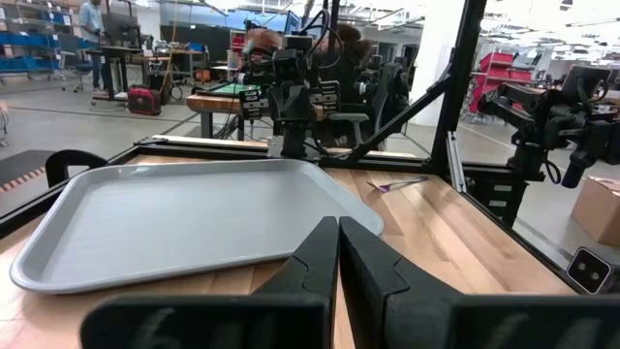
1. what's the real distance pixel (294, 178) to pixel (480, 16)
~52.6 centimeters
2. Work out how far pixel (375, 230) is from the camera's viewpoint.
~45.7 centimeters
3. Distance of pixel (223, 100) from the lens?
~172.5 centimeters
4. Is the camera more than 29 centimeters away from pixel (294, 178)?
yes
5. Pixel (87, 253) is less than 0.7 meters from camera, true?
yes
